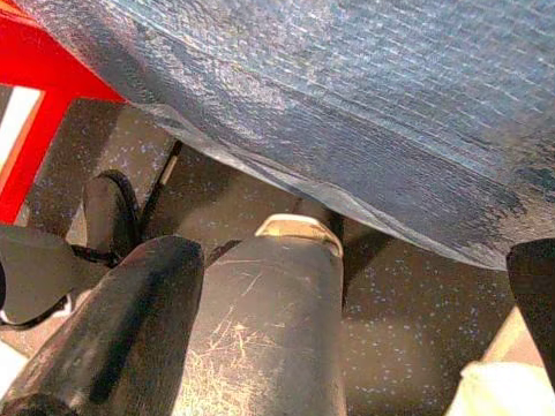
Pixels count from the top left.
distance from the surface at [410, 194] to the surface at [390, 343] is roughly 20 in
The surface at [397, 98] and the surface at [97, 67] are 9 in apart.
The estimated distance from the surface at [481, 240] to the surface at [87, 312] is 6 in.
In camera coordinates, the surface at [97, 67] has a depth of 11 in.
